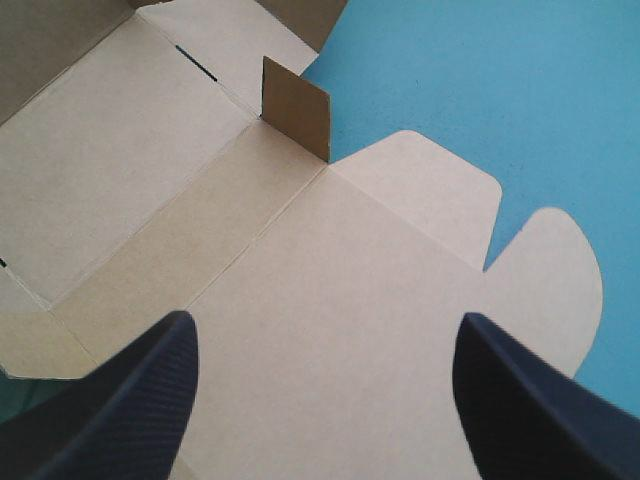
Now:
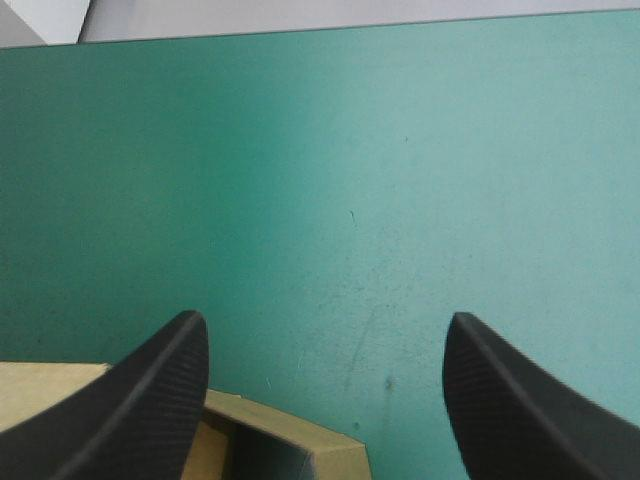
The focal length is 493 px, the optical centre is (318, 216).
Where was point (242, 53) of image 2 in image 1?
out of view
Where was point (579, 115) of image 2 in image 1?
[587, 48]
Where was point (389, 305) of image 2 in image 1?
[440, 137]
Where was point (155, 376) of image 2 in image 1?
on the gripper
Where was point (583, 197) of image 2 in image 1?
[586, 93]
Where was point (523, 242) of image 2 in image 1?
[542, 113]
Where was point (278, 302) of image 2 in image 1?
[354, 126]
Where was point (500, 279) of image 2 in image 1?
[523, 131]
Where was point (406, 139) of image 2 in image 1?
[461, 44]
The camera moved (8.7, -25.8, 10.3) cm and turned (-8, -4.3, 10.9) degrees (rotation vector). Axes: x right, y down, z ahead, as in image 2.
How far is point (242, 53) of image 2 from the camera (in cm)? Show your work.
Match in image 1: out of view, so can't triangulate
Estimated depth ~ 54.5 cm
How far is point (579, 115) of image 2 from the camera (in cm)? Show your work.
Match in image 1: (587, 48)
Lens distortion: small
Without the rotation = (587, 48) rotated by (8, 4.3, -10.9) degrees = (610, -102)
Disparity in y = -102 - 115 = -217 px
Pixels from centre = -102 - 216 = -318 px
Depth = (focal length * move down - pixels from centre * move ahead) / disparity = (493 * (-25.8) - (-318) * 10.3) / (-217) = (-12719.4 - (-3275.4)) / (-217) = -9444 / (-217) = 43.5 cm
